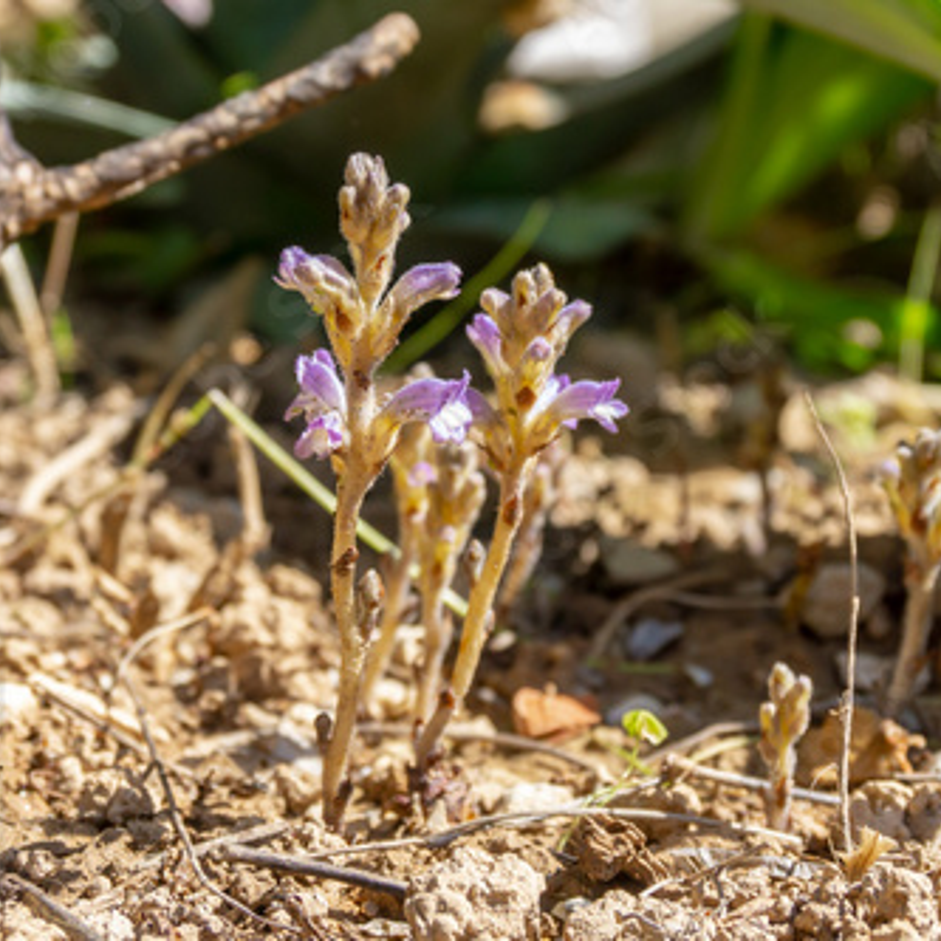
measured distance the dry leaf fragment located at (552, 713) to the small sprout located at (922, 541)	7.6 cm.
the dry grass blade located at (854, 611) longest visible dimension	7.4 cm.
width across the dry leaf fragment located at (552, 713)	0.9 cm.
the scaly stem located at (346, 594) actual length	7.2 cm.
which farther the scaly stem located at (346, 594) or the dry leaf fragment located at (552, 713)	The dry leaf fragment.
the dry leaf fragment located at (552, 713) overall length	1.7 cm.
